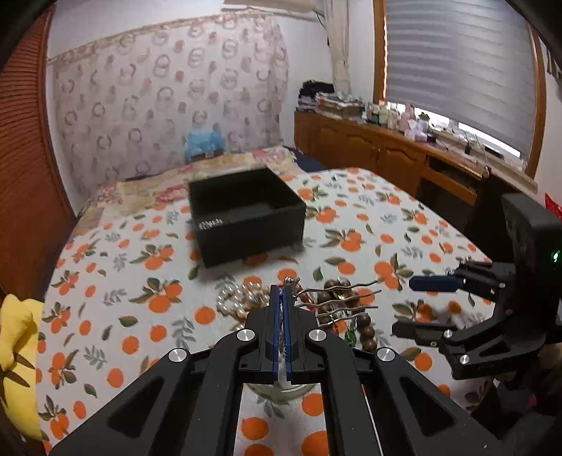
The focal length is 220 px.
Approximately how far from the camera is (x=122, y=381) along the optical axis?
0.397 ft

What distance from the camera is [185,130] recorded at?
1.762 meters

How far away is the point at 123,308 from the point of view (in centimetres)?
18.5

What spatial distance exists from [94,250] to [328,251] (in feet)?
1.176

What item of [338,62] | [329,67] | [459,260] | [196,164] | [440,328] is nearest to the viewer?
[440,328]

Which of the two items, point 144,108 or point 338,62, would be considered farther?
point 338,62

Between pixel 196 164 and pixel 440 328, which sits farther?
pixel 196 164

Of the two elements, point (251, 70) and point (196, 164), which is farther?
point (251, 70)

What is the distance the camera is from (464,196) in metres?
0.892

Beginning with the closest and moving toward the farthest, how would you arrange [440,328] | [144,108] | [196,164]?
[440,328] → [196,164] → [144,108]

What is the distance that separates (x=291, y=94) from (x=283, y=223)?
226.0 centimetres

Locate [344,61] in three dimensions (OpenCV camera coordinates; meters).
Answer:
(0.626, -1.655, 1.630)

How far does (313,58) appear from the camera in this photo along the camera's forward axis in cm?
182.0

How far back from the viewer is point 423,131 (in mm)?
1207

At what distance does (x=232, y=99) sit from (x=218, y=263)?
2044mm

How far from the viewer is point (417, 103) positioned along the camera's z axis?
4.349 ft

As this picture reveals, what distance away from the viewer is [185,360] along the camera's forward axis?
59mm

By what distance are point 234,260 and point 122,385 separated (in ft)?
0.625

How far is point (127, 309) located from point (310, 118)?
218.2 cm

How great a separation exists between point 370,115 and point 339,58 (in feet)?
2.345

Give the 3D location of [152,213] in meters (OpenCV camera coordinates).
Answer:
(-0.222, -0.028, 0.332)

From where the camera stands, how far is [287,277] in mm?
233

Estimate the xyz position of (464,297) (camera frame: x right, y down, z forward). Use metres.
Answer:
(0.239, 0.087, 0.199)
